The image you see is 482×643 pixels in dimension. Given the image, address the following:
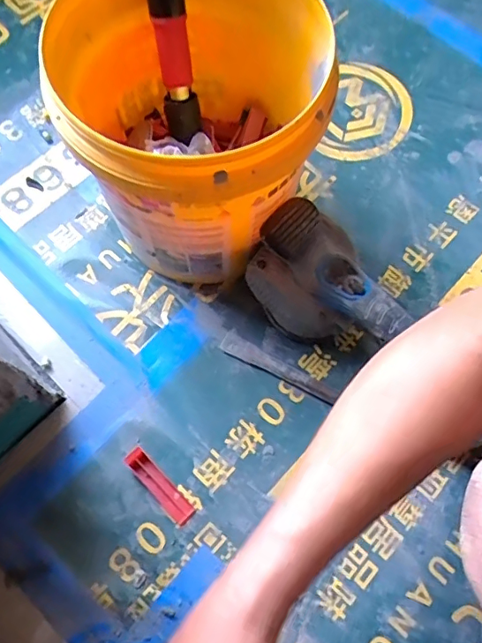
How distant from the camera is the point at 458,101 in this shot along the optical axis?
716 millimetres

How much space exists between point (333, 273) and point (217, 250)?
4.70 inches

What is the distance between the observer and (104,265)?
0.616 metres

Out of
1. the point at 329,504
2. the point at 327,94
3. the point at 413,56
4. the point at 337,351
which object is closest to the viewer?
the point at 329,504

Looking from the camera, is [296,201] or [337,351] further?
[337,351]

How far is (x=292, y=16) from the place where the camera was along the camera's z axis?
18.55 inches

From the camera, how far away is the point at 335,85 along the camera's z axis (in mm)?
429

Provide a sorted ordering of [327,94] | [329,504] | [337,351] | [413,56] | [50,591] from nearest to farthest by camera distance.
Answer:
[329,504] < [327,94] < [50,591] < [337,351] < [413,56]

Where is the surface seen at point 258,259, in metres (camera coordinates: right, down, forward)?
(0.018, -0.063, 0.537)

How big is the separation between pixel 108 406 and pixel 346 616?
1.050 ft

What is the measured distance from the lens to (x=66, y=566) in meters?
0.494

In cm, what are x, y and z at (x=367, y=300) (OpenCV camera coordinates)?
(12.2, -2.0, 49.8)

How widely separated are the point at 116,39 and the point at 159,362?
1.082ft

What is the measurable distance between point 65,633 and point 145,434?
0.197m

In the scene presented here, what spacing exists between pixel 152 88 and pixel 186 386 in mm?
335

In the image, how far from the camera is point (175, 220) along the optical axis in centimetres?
47.1

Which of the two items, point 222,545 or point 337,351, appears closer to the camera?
point 222,545

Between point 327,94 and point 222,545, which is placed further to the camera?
point 222,545

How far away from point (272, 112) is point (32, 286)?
1.117 ft

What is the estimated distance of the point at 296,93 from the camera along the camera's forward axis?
53.4cm

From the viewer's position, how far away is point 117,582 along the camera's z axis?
0.494 meters

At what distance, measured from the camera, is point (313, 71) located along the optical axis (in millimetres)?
483

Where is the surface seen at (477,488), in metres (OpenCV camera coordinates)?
(0.115, 0.082, 0.250)
